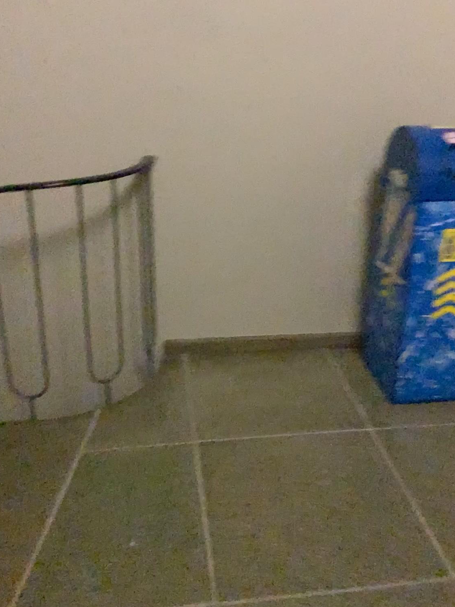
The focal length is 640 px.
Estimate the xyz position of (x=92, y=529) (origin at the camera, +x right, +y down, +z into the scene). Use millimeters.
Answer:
(-409, 682, 1976)

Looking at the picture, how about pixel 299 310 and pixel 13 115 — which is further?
pixel 299 310

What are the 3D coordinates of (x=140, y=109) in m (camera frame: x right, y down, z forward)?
(-0.35, -0.78, 2.60)

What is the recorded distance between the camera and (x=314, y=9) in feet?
8.25

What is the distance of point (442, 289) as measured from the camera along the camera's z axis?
251 centimetres

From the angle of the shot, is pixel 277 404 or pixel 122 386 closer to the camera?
pixel 277 404

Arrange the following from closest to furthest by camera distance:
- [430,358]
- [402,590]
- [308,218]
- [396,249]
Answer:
[402,590]
[396,249]
[430,358]
[308,218]

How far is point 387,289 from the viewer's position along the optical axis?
252cm

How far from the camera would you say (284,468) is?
7.37 feet

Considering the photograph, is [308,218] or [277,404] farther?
[308,218]

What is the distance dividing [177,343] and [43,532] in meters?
1.22

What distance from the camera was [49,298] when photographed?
111 inches

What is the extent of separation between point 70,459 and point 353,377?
1262mm

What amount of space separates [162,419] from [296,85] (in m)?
1.46

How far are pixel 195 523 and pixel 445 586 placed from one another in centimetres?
74

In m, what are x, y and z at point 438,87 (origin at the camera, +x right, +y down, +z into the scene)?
(0.89, -0.91, 2.68)

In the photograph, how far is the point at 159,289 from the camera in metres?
2.91

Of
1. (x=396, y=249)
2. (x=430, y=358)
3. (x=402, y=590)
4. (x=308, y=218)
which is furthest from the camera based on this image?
(x=308, y=218)

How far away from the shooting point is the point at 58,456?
2325 millimetres

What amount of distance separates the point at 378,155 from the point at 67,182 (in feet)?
4.41

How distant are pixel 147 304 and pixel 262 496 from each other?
43.8 inches

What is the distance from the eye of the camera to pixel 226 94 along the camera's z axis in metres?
2.61

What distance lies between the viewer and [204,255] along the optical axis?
287 cm
